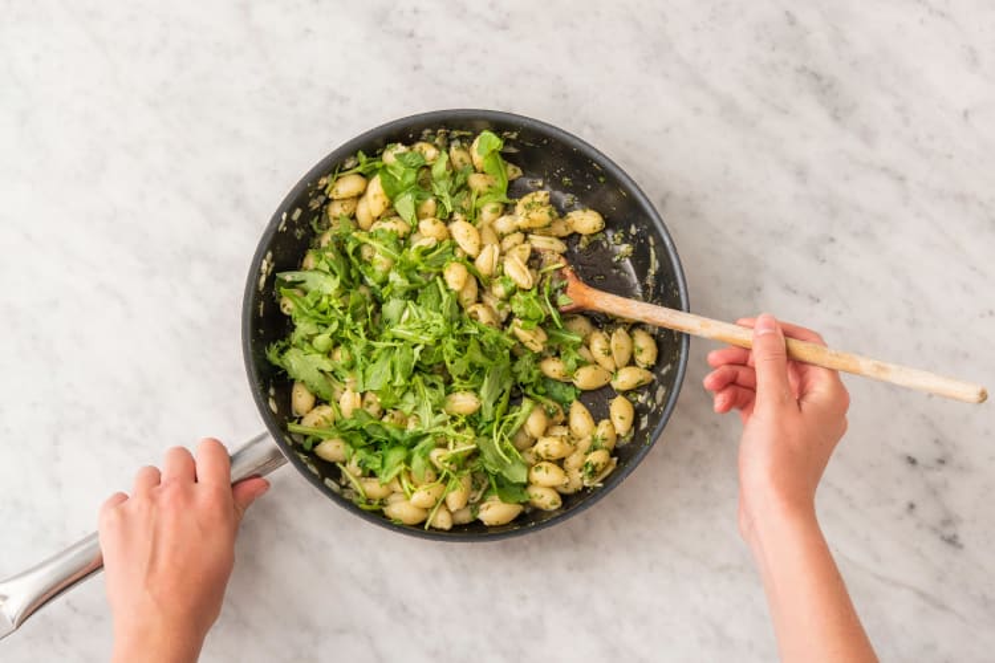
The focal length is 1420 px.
the black frying pan at (592, 265) observed depth ... 94.8 cm
the arugula leaf at (309, 370) depth from viewpoint ... 89.3 cm
the surface at (884, 568) observed depth ... 95.3 cm
estimated depth of the surface at (145, 204) ... 95.8 cm
point-to-point distance the surface at (824, 9)–the arugula leaf at (309, 370) ... 43.2 cm
the surface at (864, 428) depth ... 96.2 cm
distance from camera to the surface at (824, 9) ... 98.2 cm
